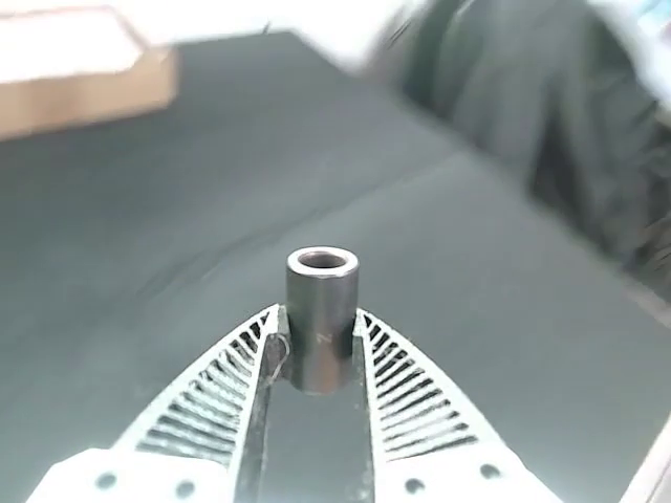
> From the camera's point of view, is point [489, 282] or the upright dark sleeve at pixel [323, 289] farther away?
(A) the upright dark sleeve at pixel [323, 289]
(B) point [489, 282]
(B)
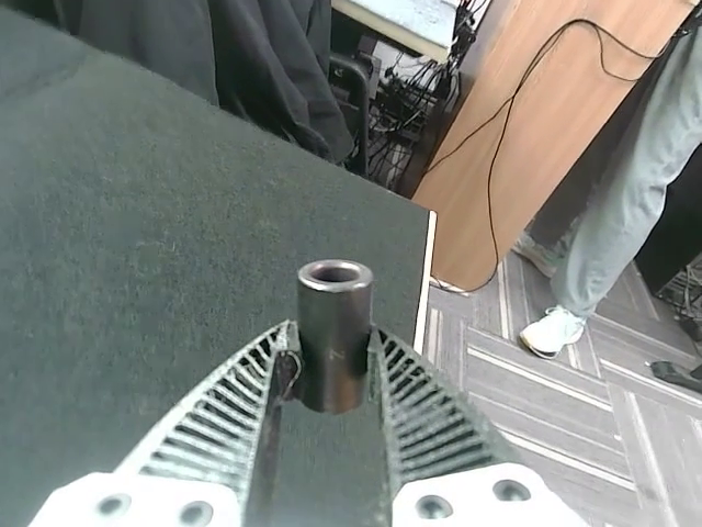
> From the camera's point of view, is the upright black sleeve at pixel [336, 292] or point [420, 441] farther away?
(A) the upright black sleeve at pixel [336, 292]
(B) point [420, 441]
(A)
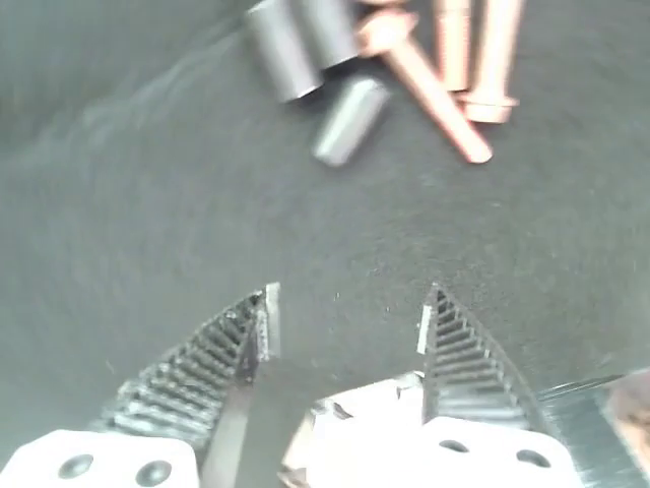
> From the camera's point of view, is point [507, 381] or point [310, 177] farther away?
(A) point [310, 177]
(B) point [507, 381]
(A)
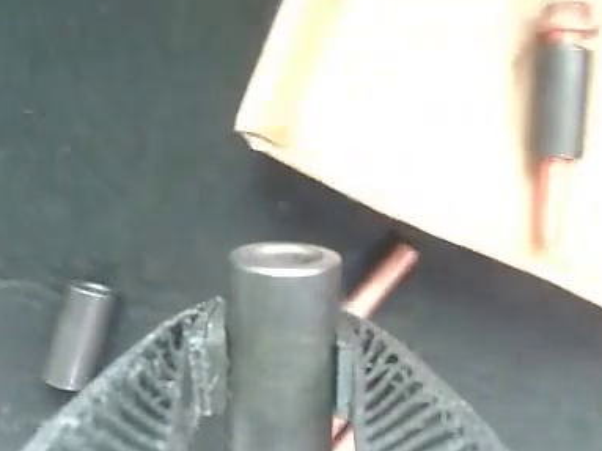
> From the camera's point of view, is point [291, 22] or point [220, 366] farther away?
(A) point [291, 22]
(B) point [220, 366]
(A)
